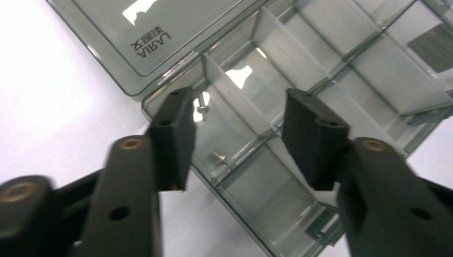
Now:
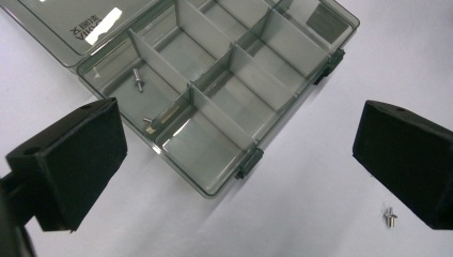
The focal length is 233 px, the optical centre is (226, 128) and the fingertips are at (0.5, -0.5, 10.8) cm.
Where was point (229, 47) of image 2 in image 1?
[321, 81]
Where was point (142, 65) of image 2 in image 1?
[206, 87]
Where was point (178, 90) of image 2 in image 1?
[250, 123]
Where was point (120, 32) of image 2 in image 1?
[193, 57]
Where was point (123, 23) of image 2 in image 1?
[193, 39]
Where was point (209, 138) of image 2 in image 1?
[279, 181]
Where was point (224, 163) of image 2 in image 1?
[294, 213]
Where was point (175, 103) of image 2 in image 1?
[250, 143]
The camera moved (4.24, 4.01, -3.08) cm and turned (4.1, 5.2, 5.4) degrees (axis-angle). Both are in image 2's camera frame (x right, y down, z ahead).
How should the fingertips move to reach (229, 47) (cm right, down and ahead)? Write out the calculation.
Match in image 1: (321, 81)
Lens distortion: small
With the camera's turn undone = (321, 81) rotated by (-4.1, -5.2, -5.4) degrees = (292, 92)
Parallax in x = 292 - 229 = 63 px
Pixels from centre = 292 - 226 = 66 px
Depth = (focal length × move right - pixels from centre × move ahead) / parallax = (233 × 4.24 - 66 × (-3.08)) / 63 = (987.92 - (-203.28)) / 63 = 1191.2 / 63 = 18.9 cm
Right of the camera = (x - centre x) × depth / focal length = (229 - 226) × 18.9 / 233 = 0.2 cm
Down from the camera = (y - centre y) × depth / focal length = (47 - 128) × 18.9 / 233 = -6.6 cm
From the fingertips = (right, down, depth) - fingertips = (0.2, -6.6, 18.9) - (0.5, -0.5, 10.8) = (-0.3, -6.1, 8.1) cm
Between the fingers? no
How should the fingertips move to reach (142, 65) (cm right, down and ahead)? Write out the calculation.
Match in image 1: (206, 87)
Lens distortion: small
With the camera's turn undone = (206, 87) rotated by (-4.1, -5.2, -5.4) degrees = (182, 107)
Parallax in y = 107 - 65 = 42 px
Pixels from centre = 107 - 128 = -21 px
Depth = (focal length × move down - pixels from centre × move ahead) / parallax = (233 × 4.01 - (-21) × (-3.08)) / 42 = (934.33 - 64.68) / 42 = 869.65 / 42 = 20.7 cm
Right of the camera = (x - centre x) × depth / focal length = (142 - 226) × 20.7 / 233 = -7.5 cm
Down from the camera = (y - centre y) × depth / focal length = (65 - 128) × 20.7 / 233 = -5.6 cm
From the fingertips = (right, down, depth) - fingertips = (-7.5, -5.6, 20.7) - (0.5, -0.5, 10.8) = (-8.0, -5.1, 9.9) cm
Between the fingers? no
